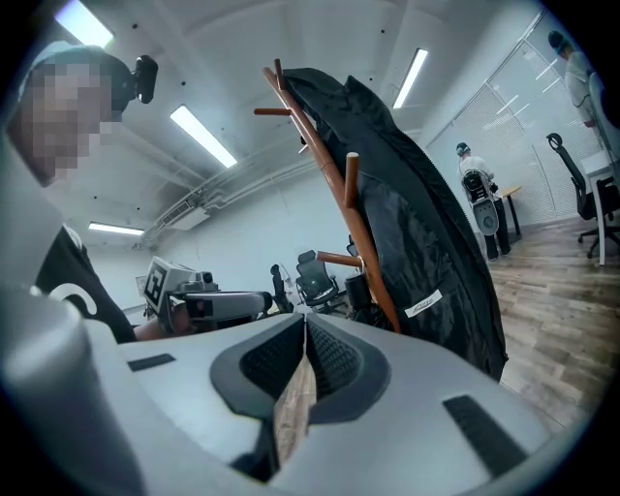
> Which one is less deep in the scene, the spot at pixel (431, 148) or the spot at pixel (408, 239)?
the spot at pixel (408, 239)
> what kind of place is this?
an office or lab room
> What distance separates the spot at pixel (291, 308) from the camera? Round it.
around 2.3 m
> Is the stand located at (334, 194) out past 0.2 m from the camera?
yes
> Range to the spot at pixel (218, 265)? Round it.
around 3.2 m
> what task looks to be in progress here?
Someone seems to be using hand-held grippers to handle a dark garment on a wooden rack.
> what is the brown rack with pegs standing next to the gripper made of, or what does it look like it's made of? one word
wood
